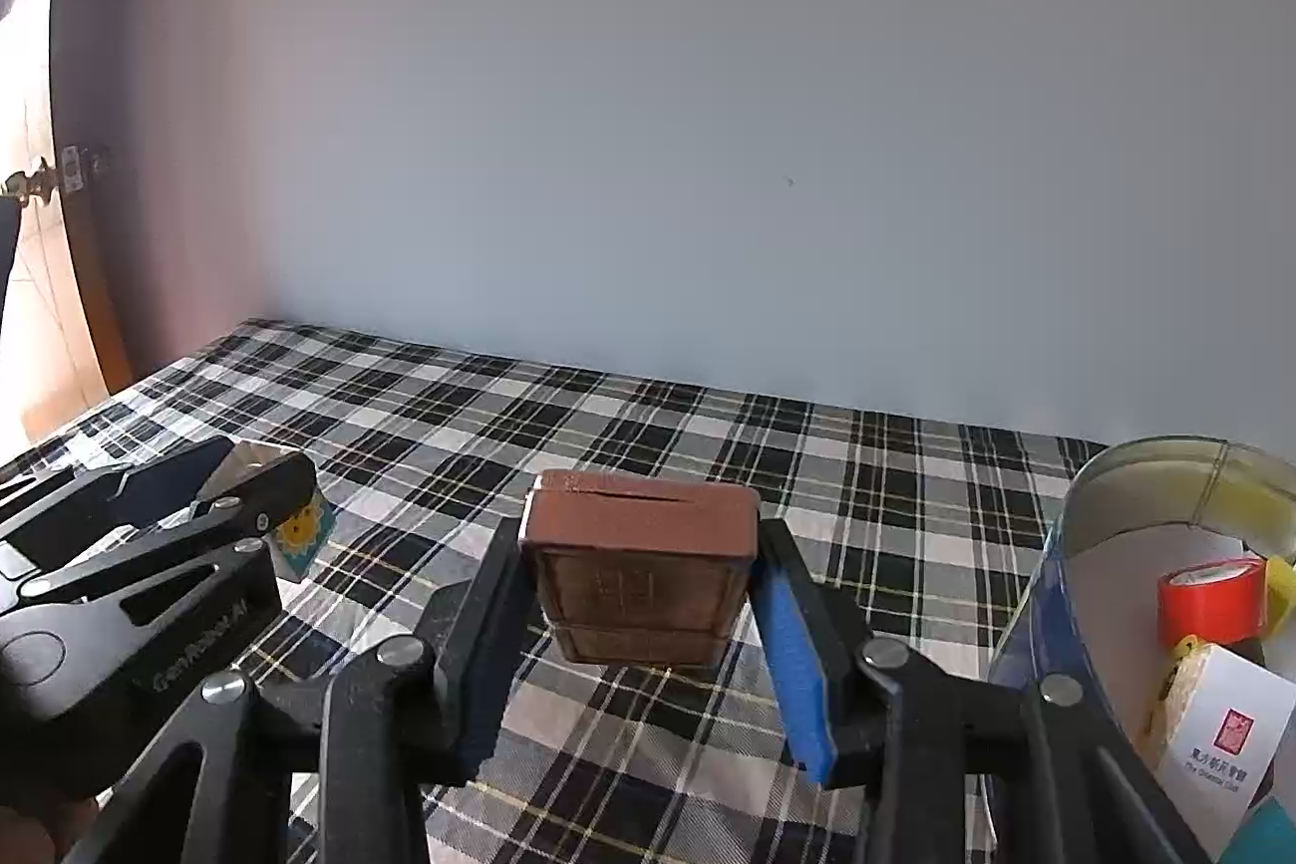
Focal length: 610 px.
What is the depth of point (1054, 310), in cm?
30.4
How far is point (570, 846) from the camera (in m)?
0.139
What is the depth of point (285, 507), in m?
0.159
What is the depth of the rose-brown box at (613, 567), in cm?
10.9
